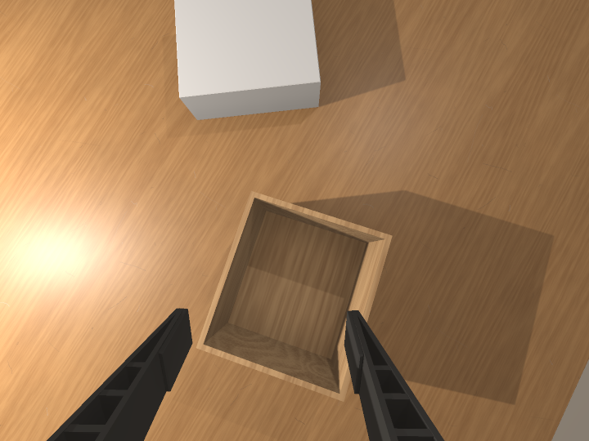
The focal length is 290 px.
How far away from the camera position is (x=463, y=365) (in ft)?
1.118

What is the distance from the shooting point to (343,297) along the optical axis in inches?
13.86

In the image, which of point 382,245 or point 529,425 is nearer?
point 382,245

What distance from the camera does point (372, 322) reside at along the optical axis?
13.79 inches

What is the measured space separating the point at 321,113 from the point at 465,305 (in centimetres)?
30.2

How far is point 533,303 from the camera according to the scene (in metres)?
0.346

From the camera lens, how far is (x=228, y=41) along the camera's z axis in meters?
0.338

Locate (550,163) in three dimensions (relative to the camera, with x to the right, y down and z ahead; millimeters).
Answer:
(325, -72, 366)

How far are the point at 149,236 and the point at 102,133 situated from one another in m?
0.159

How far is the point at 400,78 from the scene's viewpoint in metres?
0.386

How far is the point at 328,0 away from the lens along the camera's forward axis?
0.404 metres

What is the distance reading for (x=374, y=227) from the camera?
14.33 inches

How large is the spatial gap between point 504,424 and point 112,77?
0.665 metres

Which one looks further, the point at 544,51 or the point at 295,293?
the point at 544,51

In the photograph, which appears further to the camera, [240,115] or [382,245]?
[240,115]

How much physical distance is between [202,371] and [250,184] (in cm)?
24.0

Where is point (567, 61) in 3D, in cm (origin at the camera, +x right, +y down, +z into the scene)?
(36.1, -21.1, 38.1)
